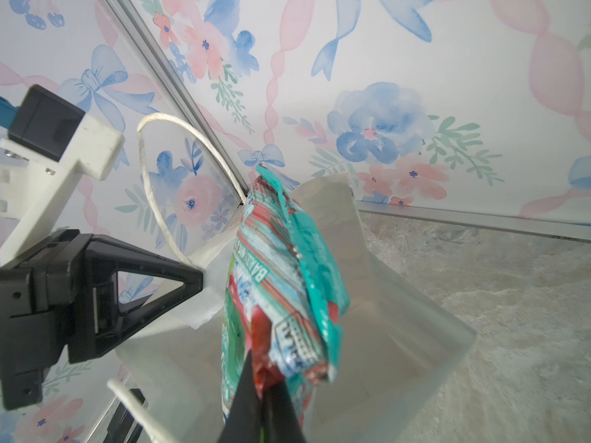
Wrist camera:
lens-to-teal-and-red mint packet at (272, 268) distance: 88 mm
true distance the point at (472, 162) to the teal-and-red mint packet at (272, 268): 412 mm
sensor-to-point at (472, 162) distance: 394 mm
